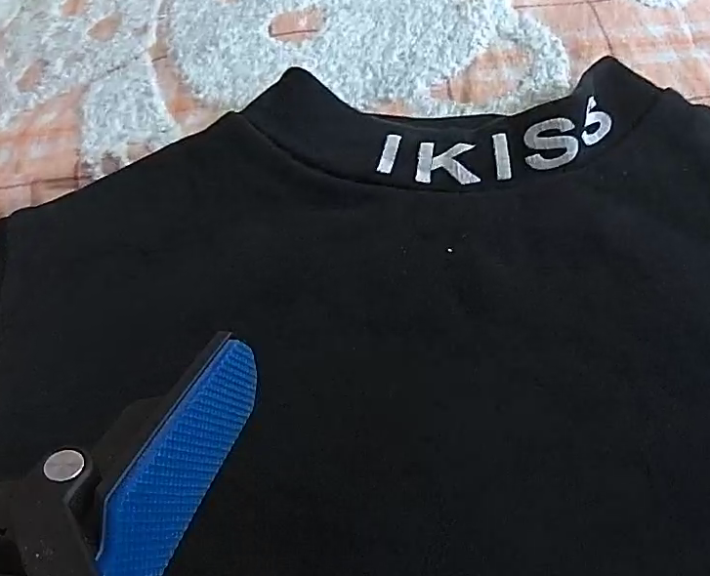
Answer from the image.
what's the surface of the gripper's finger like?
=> it's covered in small raised ridges or bumps in a grid-like texture.
What's the camera's distance to point [517, 396]?
=> Approximately 176 millimetres.
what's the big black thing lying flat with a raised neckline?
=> it's a black high-necked top, like a sweater or sweatshirt.
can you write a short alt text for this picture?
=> a dark top with a lettered collar lies spread out on a patterned fabric, with a robot gripper's finger at the lower left.
